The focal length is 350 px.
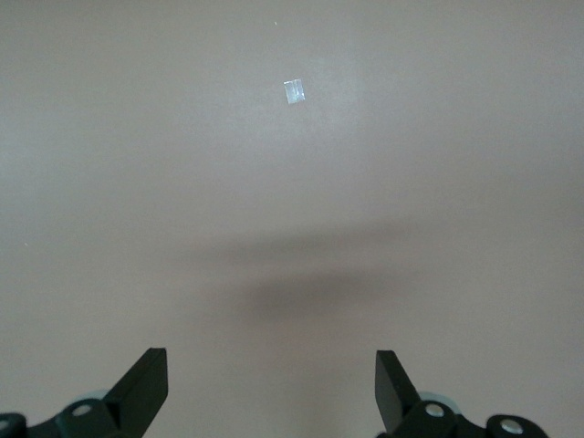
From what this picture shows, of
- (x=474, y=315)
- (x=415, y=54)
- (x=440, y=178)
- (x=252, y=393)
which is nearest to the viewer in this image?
(x=415, y=54)

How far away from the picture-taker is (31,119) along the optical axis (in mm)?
510

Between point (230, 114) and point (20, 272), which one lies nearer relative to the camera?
point (230, 114)

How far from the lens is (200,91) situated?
0.49 meters

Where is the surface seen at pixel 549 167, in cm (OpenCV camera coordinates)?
(36.5, -7.9, 50.2)

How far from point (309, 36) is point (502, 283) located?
46.1cm

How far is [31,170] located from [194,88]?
0.915 ft

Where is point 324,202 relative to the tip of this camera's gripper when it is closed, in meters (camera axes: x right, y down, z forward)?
(0.054, -0.093, 0.357)

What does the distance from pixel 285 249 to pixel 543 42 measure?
452 millimetres

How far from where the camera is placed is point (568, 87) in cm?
47.9

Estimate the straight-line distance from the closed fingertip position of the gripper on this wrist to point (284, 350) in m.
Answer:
0.43

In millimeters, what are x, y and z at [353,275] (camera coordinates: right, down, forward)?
(90, 80, 543)

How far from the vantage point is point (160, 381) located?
0.14 metres

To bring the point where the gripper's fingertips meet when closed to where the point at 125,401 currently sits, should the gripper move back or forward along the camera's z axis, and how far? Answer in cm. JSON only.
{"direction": "back", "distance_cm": 5.0}

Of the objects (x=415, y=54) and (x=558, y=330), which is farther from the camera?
(x=558, y=330)

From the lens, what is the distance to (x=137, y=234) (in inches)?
21.29

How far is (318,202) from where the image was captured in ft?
1.71

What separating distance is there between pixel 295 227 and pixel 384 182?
0.15 meters

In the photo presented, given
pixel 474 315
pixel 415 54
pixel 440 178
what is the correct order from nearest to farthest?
pixel 415 54
pixel 440 178
pixel 474 315

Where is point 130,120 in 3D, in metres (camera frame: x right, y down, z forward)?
(-0.236, -0.147, 0.506)

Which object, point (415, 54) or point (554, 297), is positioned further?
point (554, 297)

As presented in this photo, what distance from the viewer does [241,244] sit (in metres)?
0.54

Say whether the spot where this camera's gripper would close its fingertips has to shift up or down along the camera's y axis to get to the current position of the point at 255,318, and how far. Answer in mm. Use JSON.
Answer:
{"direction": "down", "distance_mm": 89}

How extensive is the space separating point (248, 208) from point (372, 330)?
0.901 ft

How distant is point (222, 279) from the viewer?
551 mm

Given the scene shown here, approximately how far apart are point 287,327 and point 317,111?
0.33 metres

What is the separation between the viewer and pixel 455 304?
548 mm
